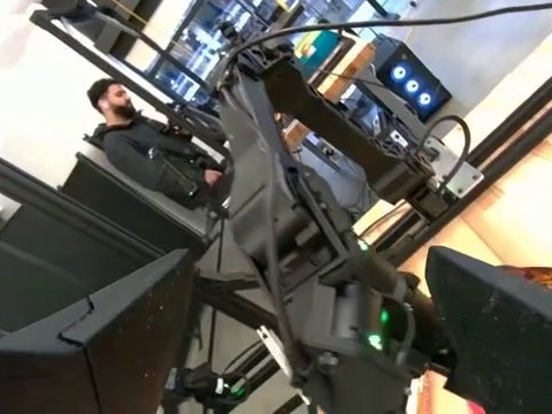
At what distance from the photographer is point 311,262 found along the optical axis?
0.250 metres

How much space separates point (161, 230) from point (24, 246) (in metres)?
1.198

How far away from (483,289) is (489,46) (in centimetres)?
273.6

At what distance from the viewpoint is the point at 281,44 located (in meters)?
0.432

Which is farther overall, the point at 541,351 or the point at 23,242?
the point at 23,242

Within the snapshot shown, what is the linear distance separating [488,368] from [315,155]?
2.768 m

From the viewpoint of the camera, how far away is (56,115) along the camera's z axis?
11.628 feet

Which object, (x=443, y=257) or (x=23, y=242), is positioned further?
(x=23, y=242)

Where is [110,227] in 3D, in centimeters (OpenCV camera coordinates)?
(-25.7, 3.1, 58.8)

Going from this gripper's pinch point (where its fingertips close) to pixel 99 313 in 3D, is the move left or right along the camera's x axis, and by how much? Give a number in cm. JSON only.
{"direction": "left", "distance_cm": 4.4}

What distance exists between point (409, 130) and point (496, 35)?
1.183 meters

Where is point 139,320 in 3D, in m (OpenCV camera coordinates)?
(-0.027, 0.022, 0.074)

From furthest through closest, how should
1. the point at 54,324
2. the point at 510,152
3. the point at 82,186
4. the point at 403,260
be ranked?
the point at 82,186 > the point at 403,260 > the point at 510,152 > the point at 54,324

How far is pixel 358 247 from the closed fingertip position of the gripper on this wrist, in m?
0.149

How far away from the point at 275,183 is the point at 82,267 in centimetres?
310.2

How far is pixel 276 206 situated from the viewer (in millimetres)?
255

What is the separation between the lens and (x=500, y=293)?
0.076m

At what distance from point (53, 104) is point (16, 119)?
35.2cm

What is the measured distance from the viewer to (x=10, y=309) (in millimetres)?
2566

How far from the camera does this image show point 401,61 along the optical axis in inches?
85.37

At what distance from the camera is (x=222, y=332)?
2943 mm

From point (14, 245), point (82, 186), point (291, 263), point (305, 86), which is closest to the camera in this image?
point (291, 263)

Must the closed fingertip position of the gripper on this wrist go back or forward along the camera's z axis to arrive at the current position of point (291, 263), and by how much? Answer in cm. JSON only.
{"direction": "forward", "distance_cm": 14.9}

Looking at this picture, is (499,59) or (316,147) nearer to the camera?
(499,59)

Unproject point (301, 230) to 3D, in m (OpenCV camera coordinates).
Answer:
(0.017, 0.016, 0.250)

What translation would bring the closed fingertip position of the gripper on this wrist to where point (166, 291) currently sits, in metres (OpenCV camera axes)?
(-0.037, 0.002, -0.023)

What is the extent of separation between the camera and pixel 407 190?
0.567m
